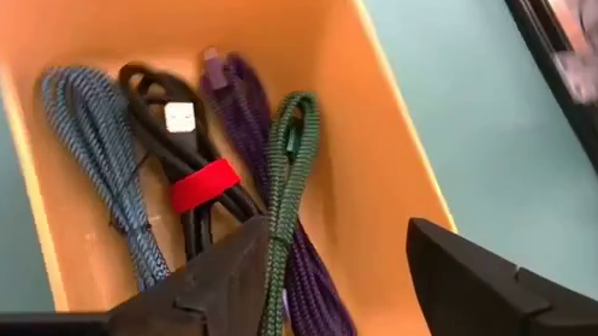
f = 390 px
Of the point at (130, 317) and the red-and-black at (191, 183), which is a longer way from the camera? Answer in a sentence.
=> The farther one is the red-and-black at (191, 183).
What's the z-distance of the point at (219, 313) from the camera? Answer in a sentence.
=> The camera is 6.3 cm from the point at (219, 313).
I need to know which is nearer the camera, the point at (246, 288) or the bin at (379, 113). Tell me briefly.
=> the point at (246, 288)
Distance of the point at (277, 261) from the lens? Answer in a sentence.
=> The depth is 18.4 cm.
Ranking the point at (187, 9) and the point at (481, 143) by distance from the camera, which comes out farther? Answer in a sentence.
=> The point at (481, 143) is more distant.
What's the distance to the point at (368, 183) from the camera position? Tell me briefly.
=> Approximately 19.3 cm.
